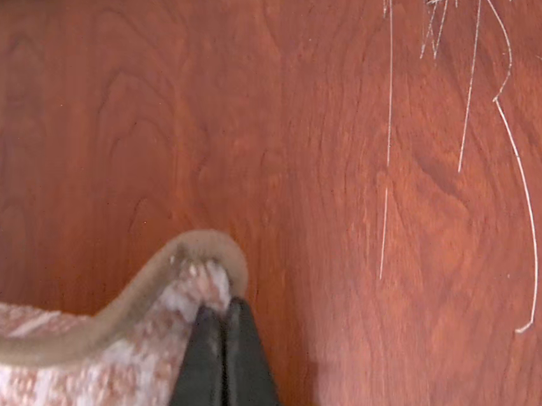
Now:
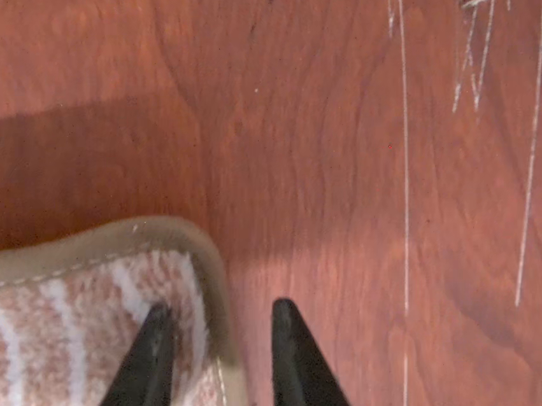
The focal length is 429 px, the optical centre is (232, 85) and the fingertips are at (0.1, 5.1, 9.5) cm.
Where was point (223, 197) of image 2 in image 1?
[290, 89]
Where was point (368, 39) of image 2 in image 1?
[371, 18]
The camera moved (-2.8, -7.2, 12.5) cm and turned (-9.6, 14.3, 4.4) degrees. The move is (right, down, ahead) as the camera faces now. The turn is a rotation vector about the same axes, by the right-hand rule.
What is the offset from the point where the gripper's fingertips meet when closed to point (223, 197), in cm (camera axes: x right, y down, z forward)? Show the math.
In image 1: (290, 89)
Lens distortion: small
Corrected for the turn = (290, 89) rotated by (9.6, -14.3, -4.4) degrees = (180, 16)
Shift in y = 16 - 197 = -181 px
Pixels from centre = 16 - 85 = -69 px
Depth = (focal length * move down - pixels from centre * move ahead) / shift = (429 * (-7.2) - (-69) * 12.5) / (-181) = (-3088.8 - (-862.5)) / (-181) = -2226.3 / (-181) = 12.3 cm
Right of the camera: about -0.2 cm
Down from the camera: about 3.0 cm
Offset = (right, down, depth) - fingertips = (-0.2, 3.0, 12.3) - (0.1, 5.1, 9.5) = (-0.3, -2.1, 2.8) cm
Between the fingers? no
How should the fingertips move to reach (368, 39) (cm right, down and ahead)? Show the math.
In image 1: (371, 18)
Lens distortion: small
Corrected for the turn = (371, 18) rotated by (9.6, -14.3, -4.4) degrees = (254, -60)
Shift in x = 254 - 368 = -114 px
Pixels from centre = 254 - 232 = 22 px
Depth = (focal length * move right - pixels from centre * move ahead) / shift = (429 * (-2.8) - 22 * 12.5) / (-114) = (-1201.2 - 275) / (-114) = -1476.2 / (-114) = 12.9 cm
Right of the camera = (x - centre x) * depth / focal length = (368 - 232) * 12.9 / 429 = 4.1 cm
Down from the camera = (y - centre y) * depth / focal length = (39 - 85) * 12.9 / 429 = -1.4 cm
Offset = (right, down, depth) - fingertips = (4.1, -1.4, 12.9) - (0.1, 5.1, 9.5) = (4.0, -6.5, 3.4) cm
Between the fingers? no
